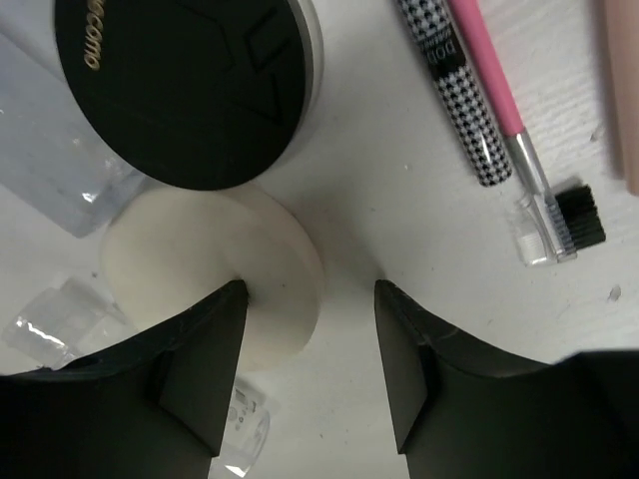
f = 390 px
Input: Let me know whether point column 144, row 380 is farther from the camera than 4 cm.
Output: yes
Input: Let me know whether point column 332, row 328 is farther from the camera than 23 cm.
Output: no
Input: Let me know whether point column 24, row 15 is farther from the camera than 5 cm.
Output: yes
